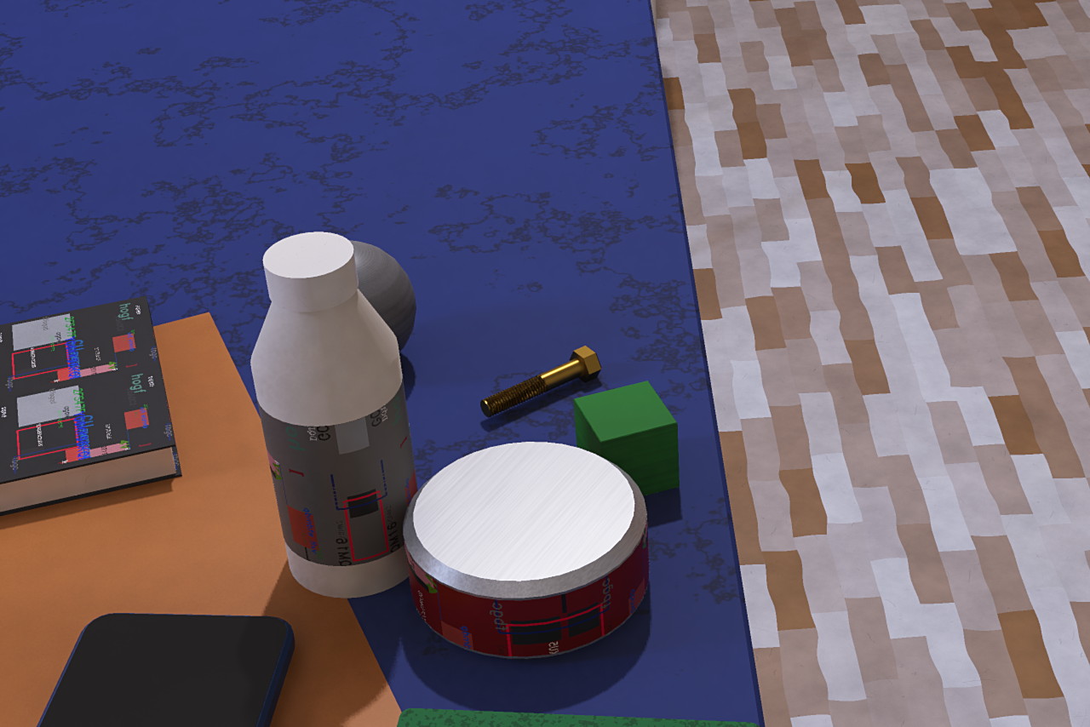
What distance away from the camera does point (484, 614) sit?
1.922 feet

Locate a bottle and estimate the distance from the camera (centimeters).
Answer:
(333,420), 58.9 centimeters

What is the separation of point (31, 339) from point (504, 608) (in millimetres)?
291

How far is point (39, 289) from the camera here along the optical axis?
830 mm

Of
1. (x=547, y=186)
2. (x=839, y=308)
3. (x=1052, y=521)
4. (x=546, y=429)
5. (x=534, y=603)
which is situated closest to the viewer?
(x=534, y=603)

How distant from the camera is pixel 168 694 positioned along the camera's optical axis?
0.585 metres

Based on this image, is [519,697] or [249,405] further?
[249,405]

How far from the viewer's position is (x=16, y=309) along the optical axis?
2.678 feet

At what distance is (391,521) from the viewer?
0.621 metres

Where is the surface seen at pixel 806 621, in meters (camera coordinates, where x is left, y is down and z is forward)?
(-0.261, 0.258, 1.761)

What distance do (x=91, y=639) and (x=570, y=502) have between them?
0.172 metres

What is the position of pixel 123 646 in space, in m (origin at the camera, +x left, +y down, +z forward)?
(0.145, 0.097, 0.606)

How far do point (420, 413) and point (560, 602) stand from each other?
0.538ft

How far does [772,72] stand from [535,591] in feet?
7.700

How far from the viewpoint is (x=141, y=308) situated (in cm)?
77.8

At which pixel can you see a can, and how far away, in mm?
[527, 550], 593 mm

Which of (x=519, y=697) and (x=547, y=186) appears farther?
(x=547, y=186)

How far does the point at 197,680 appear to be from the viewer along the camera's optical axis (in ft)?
1.934

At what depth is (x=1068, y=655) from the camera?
1698 millimetres
